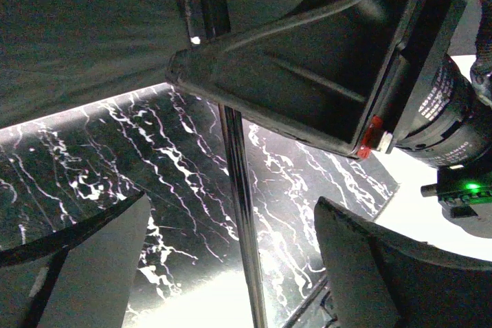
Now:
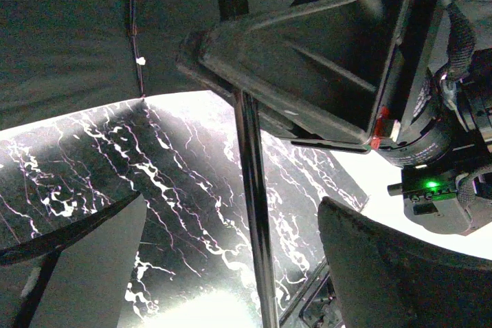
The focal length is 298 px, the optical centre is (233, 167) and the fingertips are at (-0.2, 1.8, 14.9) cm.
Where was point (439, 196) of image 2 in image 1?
[477, 199]
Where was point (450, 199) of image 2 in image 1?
[489, 203]
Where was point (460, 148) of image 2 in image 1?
out of view
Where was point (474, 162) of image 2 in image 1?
out of view
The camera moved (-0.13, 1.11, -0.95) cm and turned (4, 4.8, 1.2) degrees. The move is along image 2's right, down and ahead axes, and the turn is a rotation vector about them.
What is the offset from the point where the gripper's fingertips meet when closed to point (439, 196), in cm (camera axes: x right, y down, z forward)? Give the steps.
Match in image 1: (477, 199)
Lens distortion: small
With the camera's turn undone = (477, 199) rotated by (-4, -4.8, -1.2) degrees = (441, 213)
Disparity in y = 213 - 196 = 17 px
Pixels from centre = 213 - 167 = 46 px
Depth = (focal length * move down - pixels from centre * move ahead) / disparity = (298 * 1.11 - 46 * (-0.95)) / 17 = (330.78 - (-43.7)) / 17 = 374.48 / 17 = 22.0 cm
Right of the camera ~ 15.4 cm
Down from the camera ~ 2.2 cm
From the fingertips = (right, down, depth) - fingertips = (15.4, 2.2, 22.0) - (-0.2, 1.8, 14.9) = (15.6, 0.4, 7.1) cm
Between the fingers? no
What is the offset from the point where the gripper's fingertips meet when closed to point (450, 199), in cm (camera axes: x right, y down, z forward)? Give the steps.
Match in image 1: (489, 203)
Lens distortion: small
With the camera's turn undone = (489, 203) rotated by (-4, -4.8, -1.2) degrees = (451, 216)
Disparity in y = 216 - 199 = 17 px
Pixels from centre = 216 - 167 = 49 px
Depth = (focal length * move down - pixels from centre * move ahead) / disparity = (298 * 1.11 - 49 * (-0.95)) / 17 = (330.78 - (-46.55)) / 17 = 377.33 / 17 = 22.2 cm
Right of the camera ~ 16.4 cm
Down from the camera ~ 2.5 cm
From the fingertips = (right, down, depth) - fingertips = (16.4, 2.5, 22.2) - (-0.2, 1.8, 14.9) = (16.6, 0.7, 7.3) cm
Between the fingers? no
